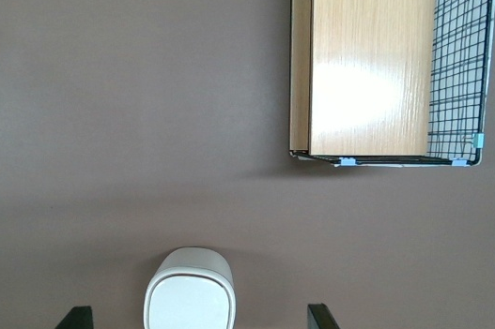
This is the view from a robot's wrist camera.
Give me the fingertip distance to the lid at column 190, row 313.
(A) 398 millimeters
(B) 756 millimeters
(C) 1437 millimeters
(A) 398 millimeters
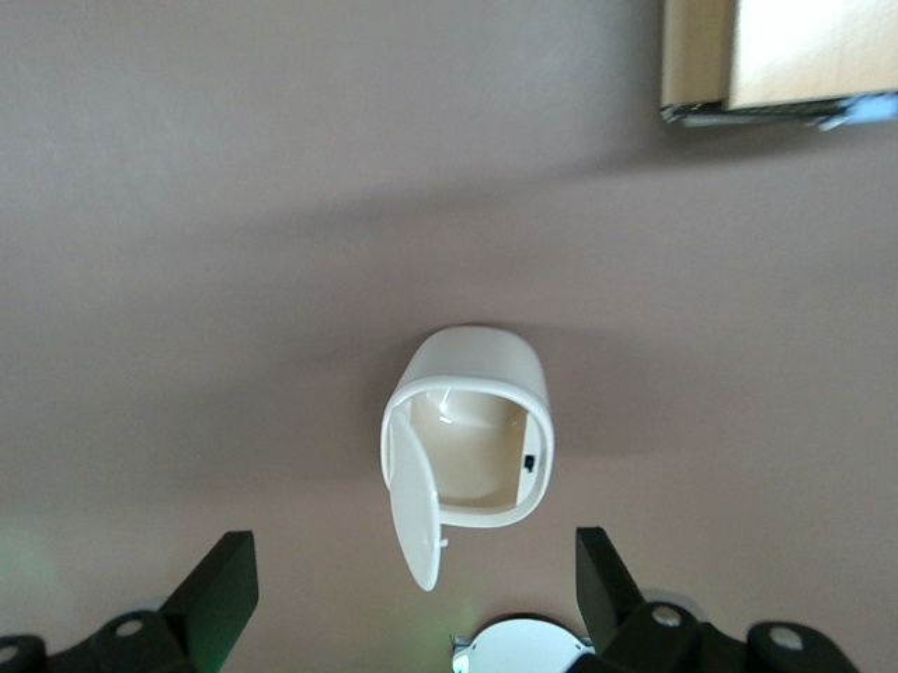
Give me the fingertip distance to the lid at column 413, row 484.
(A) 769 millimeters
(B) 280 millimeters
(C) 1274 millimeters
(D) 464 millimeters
(B) 280 millimeters
